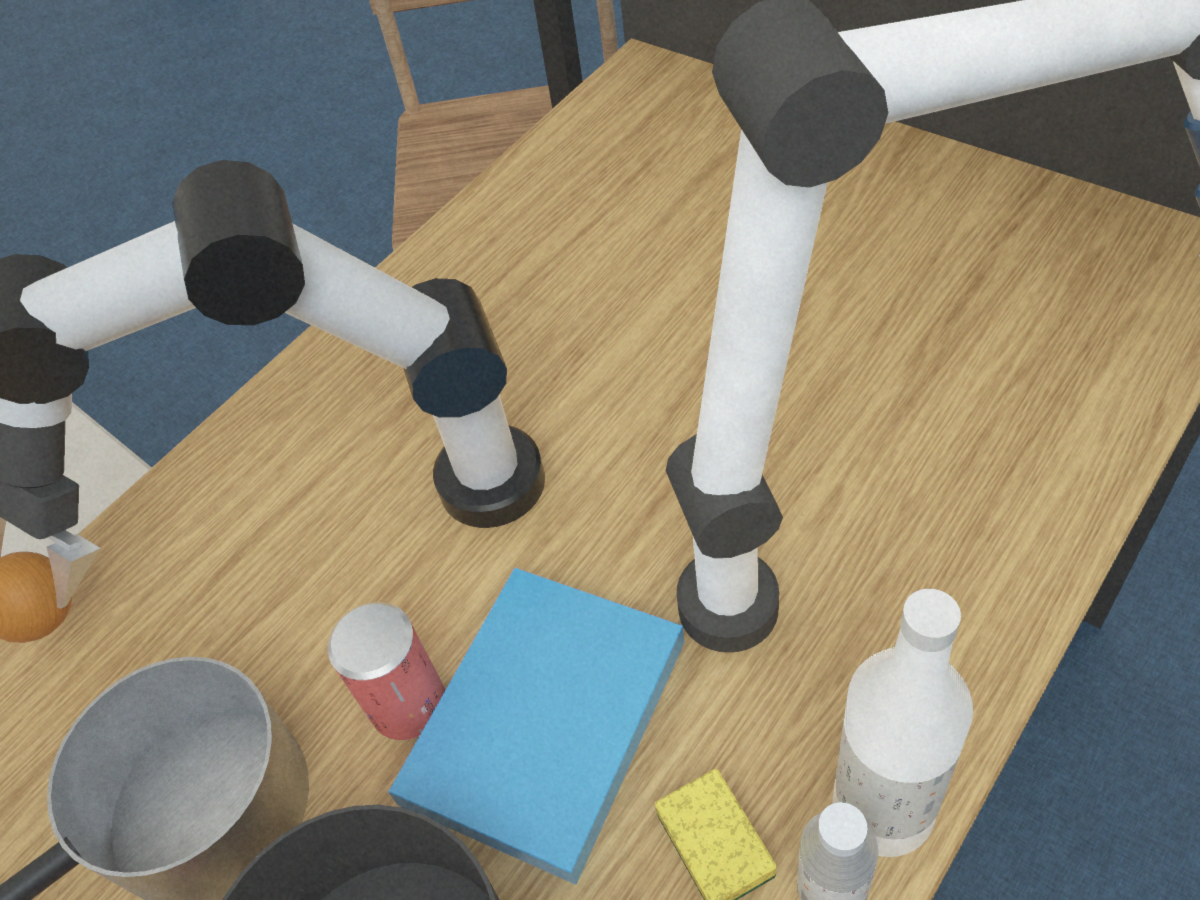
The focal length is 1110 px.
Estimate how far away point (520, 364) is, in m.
1.158
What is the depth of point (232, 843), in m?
0.801
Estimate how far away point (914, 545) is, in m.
0.973
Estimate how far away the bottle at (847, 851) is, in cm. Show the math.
Real size ≈ 5.0 cm
Opposite edges: (799, 851), (877, 851)
Apparent size = 877 − 799 = 78 px
Depth = focal length × real size ÷ apparent size = 1110 × 5.0 ÷ 78 = 71.2 cm
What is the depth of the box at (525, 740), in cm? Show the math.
Real size ≈ 21.9 cm
Opposite edges: (481, 841), (591, 594)
Apparent size = √((591 − 481)² + (841 − 594)²) = 270 px
Depth = focal length × real size ÷ apparent size = 1110 × 21.9 ÷ 270 = 90.0 cm
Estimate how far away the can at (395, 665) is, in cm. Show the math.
Real size ≈ 6.4 cm
Opposite edges: (352, 694), (423, 647)
Apparent size = √((423 − 352)² + (694 − 647)²) = 85 px
Depth = focal length × real size ÷ apparent size = 1110 × 6.4 ÷ 85 = 83.6 cm
